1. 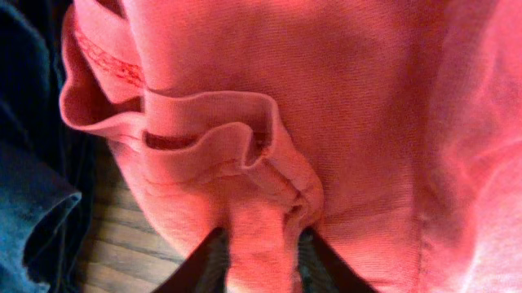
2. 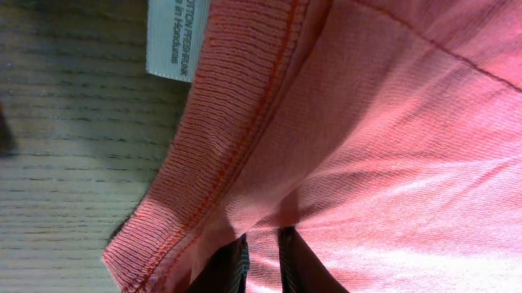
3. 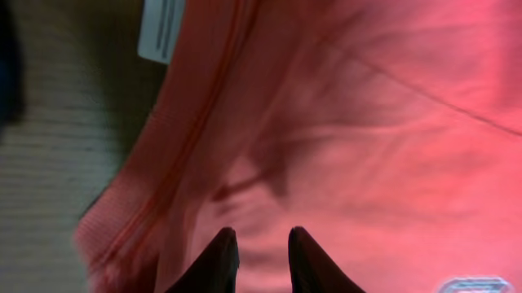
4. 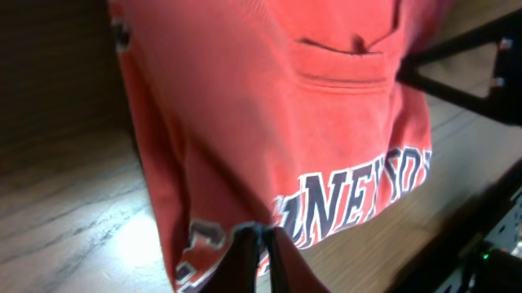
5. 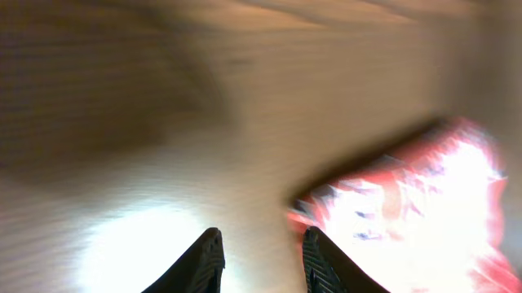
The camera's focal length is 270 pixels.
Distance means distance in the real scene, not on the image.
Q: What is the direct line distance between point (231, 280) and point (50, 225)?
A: 4.0 inches
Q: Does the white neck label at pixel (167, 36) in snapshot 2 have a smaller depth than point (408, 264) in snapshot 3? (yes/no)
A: yes
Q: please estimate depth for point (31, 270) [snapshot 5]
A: 4.5 inches
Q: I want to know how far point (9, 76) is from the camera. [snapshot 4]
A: 4.1 inches
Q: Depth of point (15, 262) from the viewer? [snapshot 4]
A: 4.6 inches
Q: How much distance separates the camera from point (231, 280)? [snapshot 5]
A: 6.5 inches
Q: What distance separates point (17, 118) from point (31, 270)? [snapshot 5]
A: 2.6 inches
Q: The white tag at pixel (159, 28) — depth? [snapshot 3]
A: 3.3 inches
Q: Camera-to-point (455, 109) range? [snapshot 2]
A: 2.7 inches
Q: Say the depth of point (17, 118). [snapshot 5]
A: 4.2 inches
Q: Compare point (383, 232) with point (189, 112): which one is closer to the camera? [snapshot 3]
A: point (189, 112)
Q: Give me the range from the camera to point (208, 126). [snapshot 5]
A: 5.8 inches
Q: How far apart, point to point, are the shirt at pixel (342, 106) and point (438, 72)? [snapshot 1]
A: 1.1 inches
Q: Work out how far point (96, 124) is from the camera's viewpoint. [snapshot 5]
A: 4.8 inches
